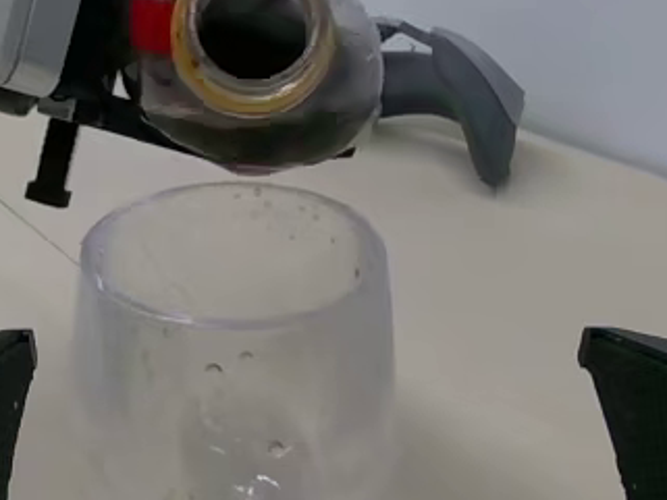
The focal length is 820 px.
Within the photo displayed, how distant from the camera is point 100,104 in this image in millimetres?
209

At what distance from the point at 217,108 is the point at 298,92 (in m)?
0.02

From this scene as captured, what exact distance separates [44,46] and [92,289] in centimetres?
5.8

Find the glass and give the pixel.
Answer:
(231, 380)

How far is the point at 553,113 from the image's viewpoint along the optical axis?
64.3cm

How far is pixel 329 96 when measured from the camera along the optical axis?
0.575 ft

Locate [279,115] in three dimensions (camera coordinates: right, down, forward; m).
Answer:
(-0.012, -0.028, 0.172)

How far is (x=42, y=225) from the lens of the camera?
1.623ft

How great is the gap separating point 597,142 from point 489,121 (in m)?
0.13

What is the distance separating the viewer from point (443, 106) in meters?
0.61

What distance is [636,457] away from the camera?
0.10m

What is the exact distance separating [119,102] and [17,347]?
0.13 m

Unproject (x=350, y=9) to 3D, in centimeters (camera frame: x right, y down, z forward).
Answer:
(0.3, -5.1, 17.7)

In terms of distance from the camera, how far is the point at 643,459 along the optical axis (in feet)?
0.31

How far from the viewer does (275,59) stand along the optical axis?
0.17 m
